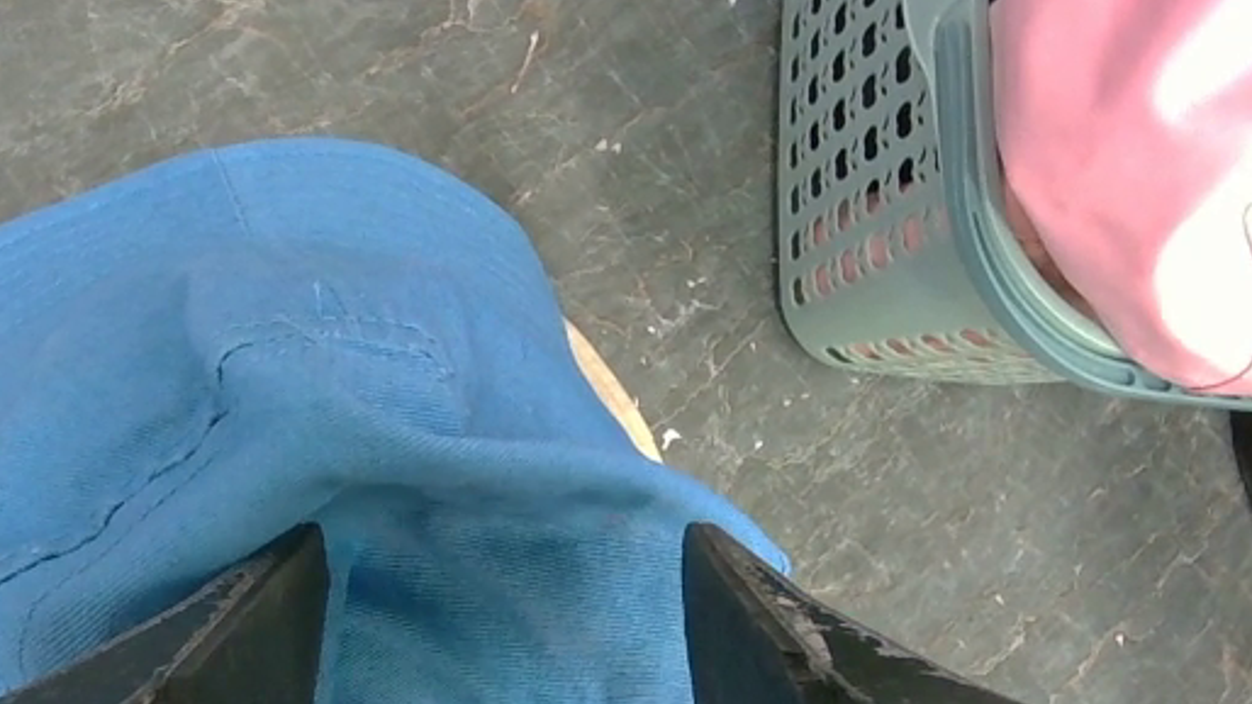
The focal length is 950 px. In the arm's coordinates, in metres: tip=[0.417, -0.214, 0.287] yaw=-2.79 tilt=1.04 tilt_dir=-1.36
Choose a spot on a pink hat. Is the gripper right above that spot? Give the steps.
Pink hat: at (1136, 13)
Going straight down, the gripper lands at: (486, 538)
Offset right in the image ≈ 0.184 m
Offset up in the image ≈ 0.139 m
Image right, in the arm's axes = (cos(yaw), sin(yaw)) = (cos(-2.79), sin(-2.79)) = (-0.939, -0.344)
Image up, in the arm's axes = (-sin(yaw), cos(yaw)) = (0.344, -0.939)
Move = offset right × image right + offset up × image up = 0.184 × (-0.939, -0.344) + 0.139 × (0.344, -0.939) = (-0.125, -0.194) m
New position = tip + move = (0.417, -0.214) + (-0.125, -0.194) = (0.292, -0.408) m
Length of the move = √((-0.125)² + (-0.194)²) = 0.231 m
Lined up (within 0.02 m)? 0.231 ≥ 0.02, so no
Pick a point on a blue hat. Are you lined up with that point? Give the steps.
Blue hat: at (247, 342)
Going straight down, the gripper lands at: (486, 538)
Offset right in the image ≈ -0.038 m
Offset up in the image ≈ 0.029 m
Image right, in the arm's axes = (cos(yaw), sin(yaw)) = (cos(-2.79), sin(-2.79)) = (-0.939, -0.344)
Image up, in the arm's axes = (-sin(yaw), cos(yaw)) = (0.344, -0.939)
Move = offset right × image right + offset up × image up = -0.038 × (-0.939, -0.344) + 0.029 × (0.344, -0.939) = (0.046, -0.014) m
New position = tip + move = (0.417, -0.214) + (0.046, -0.014) = (0.463, -0.228) m
Length of the move = √(0.046² + (-0.014)²) = 0.048 m
Lined up (within 0.02 m)? 0.048 ≥ 0.02, so no
